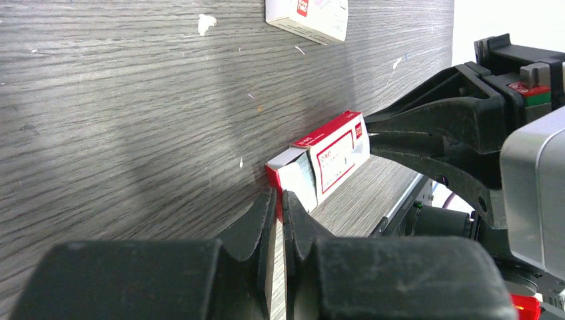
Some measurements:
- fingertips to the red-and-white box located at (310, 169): 2.5 cm.
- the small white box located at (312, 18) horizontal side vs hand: Right.
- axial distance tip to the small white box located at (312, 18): 6.6 cm.
